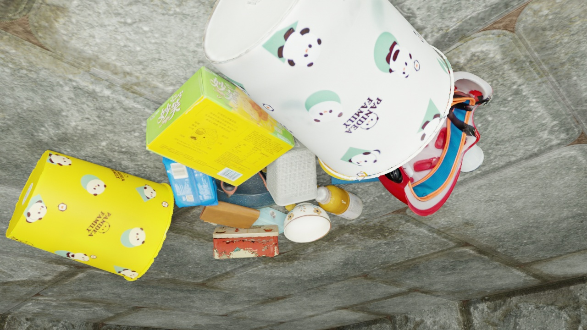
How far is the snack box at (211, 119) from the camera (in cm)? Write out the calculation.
Edge pixels: (169, 96), (256, 173)
True size ≈ 20.2 cm
Size in the image = √((256 - 169)² + (173 - 96)²) = 116 px
Focal length ≈ 420 px
Distance = focal length × true size / size in the image = 420 × 20.2 / 116 = 73.1 cm
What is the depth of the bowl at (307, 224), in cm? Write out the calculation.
Edge pixels: (283, 222), (331, 222)
True size ≈ 11.3 cm
Size in the image = 331 - 283 = 48 px
Distance = focal length × true size / size in the image = 420 × 11.3 / 48 = 98.9 cm
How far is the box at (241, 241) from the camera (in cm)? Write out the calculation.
Edge pixels: (213, 243), (277, 240)
True size ≈ 16.8 cm
Size in the image = √((277 - 213)² + (243 - 240)²) = 64 px
Distance = focal length × true size / size in the image = 420 × 16.8 / 64 = 110.2 cm
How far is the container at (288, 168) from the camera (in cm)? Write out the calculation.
Edge pixels: (294, 139), (294, 203)
True size ≈ 12.9 cm
Size in the image = 203 - 139 = 64 px
Distance = focal length × true size / size in the image = 420 × 12.9 / 64 = 84.7 cm
